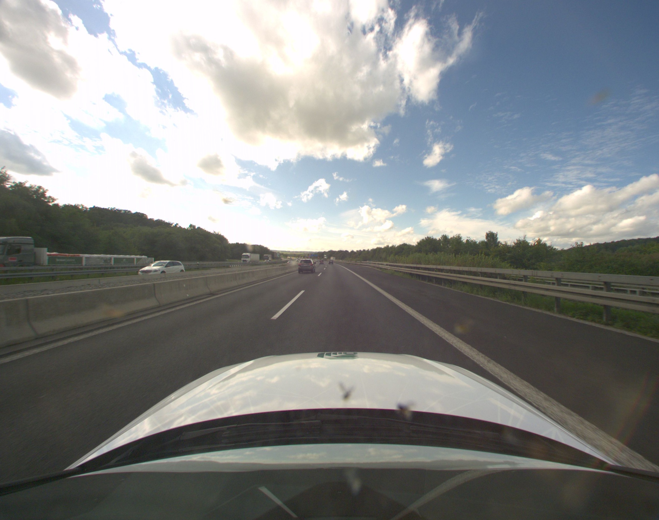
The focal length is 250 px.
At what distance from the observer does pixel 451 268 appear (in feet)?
46.7

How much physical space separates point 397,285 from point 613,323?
9.26 m

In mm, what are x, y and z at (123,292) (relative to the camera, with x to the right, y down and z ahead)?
(-6371, 1015, 7456)

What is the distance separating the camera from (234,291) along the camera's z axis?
40.6 feet

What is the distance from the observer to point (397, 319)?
6207mm

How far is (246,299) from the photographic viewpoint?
9.85m

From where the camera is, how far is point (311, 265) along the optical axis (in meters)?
28.1

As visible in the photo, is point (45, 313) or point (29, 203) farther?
point (29, 203)

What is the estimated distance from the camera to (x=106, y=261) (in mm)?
28410

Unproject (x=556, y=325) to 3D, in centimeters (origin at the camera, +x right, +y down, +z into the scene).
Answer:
(494, 146, 547)

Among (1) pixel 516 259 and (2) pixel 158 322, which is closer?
(2) pixel 158 322

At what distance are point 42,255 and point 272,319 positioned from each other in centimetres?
2922

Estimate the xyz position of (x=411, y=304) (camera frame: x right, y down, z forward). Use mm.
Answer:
(2577, 1510, 8180)

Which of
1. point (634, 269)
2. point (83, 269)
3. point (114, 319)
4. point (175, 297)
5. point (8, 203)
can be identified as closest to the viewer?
point (114, 319)

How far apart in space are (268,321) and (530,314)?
691 centimetres

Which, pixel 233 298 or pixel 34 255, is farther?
pixel 34 255

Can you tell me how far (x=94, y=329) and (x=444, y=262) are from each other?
52.8 ft

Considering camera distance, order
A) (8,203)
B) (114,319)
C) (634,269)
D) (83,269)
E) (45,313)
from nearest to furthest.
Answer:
(45,313)
(114,319)
(634,269)
(83,269)
(8,203)

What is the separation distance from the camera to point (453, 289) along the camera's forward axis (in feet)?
43.0

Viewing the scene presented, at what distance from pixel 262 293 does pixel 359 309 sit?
5.78m

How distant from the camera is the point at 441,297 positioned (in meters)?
9.55

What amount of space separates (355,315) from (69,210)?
57.2m

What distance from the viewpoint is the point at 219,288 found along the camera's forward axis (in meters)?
13.2
